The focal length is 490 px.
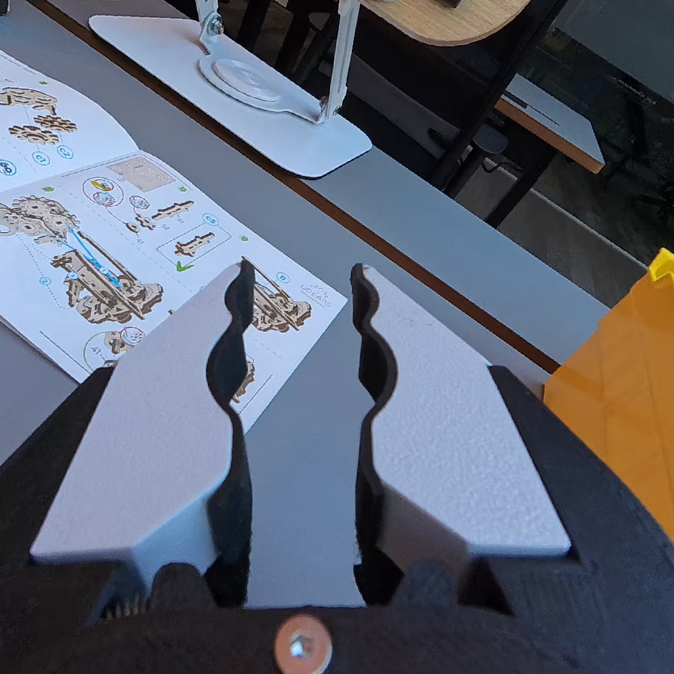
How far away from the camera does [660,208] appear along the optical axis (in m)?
4.23

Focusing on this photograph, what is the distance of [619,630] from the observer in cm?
5.9

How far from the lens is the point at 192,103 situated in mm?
347

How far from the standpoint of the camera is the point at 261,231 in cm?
28.8

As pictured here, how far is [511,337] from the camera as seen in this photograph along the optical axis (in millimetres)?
347

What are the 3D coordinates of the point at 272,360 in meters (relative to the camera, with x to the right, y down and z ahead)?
(-0.030, 0.009, 0.223)

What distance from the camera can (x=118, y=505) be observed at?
0.225 feet

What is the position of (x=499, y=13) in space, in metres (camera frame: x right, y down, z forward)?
(0.089, -0.180, 0.264)

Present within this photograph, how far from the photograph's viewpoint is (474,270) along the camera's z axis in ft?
1.29

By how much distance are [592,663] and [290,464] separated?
0.15 metres

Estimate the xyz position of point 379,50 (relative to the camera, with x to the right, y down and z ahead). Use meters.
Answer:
(0.104, -0.729, 1.194)

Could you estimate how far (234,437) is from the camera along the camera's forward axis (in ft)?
0.26

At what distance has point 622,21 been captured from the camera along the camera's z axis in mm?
3418
